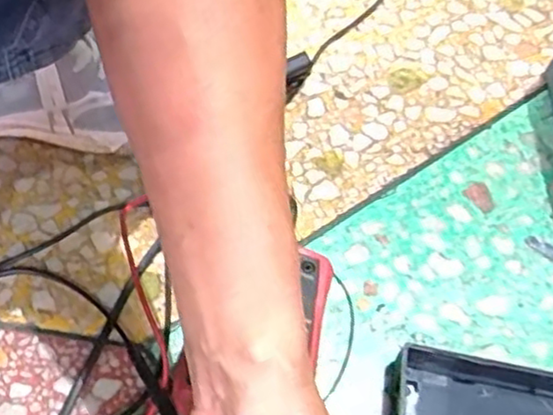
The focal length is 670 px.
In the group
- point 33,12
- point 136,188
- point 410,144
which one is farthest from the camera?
point 410,144

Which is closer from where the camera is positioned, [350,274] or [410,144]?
[350,274]

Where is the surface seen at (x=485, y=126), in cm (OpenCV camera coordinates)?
(15.4, -6.0, 58.5)

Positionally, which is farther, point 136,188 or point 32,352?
point 136,188

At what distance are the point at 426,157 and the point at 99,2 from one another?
33.5cm

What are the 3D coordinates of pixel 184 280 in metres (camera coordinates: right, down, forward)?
(-0.040, 0.031, 0.288)

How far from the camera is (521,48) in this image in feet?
2.096

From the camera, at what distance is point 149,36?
0.876 feet

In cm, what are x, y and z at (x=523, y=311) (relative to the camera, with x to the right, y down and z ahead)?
(15.7, 7.1, 49.4)

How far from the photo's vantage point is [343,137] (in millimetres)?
554

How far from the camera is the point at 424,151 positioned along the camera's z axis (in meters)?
0.559

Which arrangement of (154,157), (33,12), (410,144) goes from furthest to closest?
(410,144) > (33,12) > (154,157)

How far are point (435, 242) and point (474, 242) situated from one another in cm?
2.8

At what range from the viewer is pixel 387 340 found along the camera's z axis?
0.466 meters

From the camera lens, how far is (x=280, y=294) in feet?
0.913

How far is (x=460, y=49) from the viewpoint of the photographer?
2.049ft

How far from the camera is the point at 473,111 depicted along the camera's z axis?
0.590 m

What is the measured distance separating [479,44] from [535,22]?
61 mm

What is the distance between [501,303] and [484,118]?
16.3 centimetres

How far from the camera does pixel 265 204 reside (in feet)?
0.911

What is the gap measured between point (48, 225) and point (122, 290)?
0.076m

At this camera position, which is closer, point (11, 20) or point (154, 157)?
point (154, 157)

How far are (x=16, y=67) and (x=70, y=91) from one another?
0.045 metres
